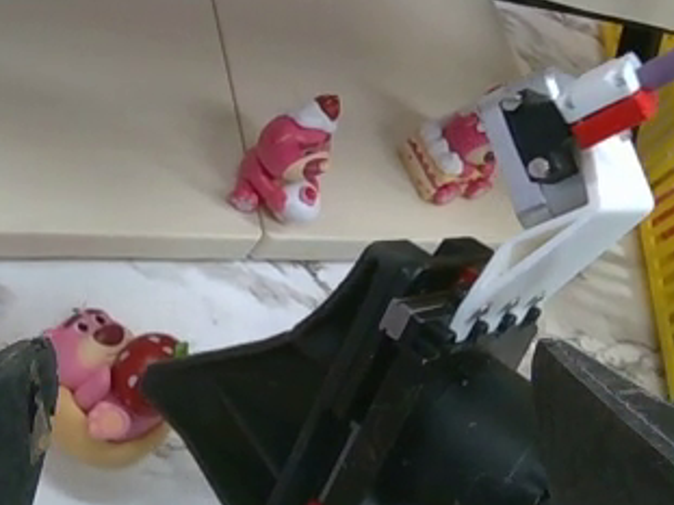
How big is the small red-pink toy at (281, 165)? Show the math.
Physical span ≈ 5.4 cm
Edge pixels: (270, 215), (295, 109)
Span in the image = √((295 - 270)² + (215 - 109)²) = 109 px
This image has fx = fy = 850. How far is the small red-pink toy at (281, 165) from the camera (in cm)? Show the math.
Distance from the camera = focal length × physical span / span in the image = 850 × 5.4 / 109 = 42.1 cm
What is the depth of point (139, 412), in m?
0.321
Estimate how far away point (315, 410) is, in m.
0.238
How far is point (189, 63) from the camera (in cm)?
44.9
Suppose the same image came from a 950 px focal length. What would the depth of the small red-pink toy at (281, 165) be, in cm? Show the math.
Distance from the camera = focal length × physical span / span in the image = 950 × 5.4 / 109 = 47.1 cm
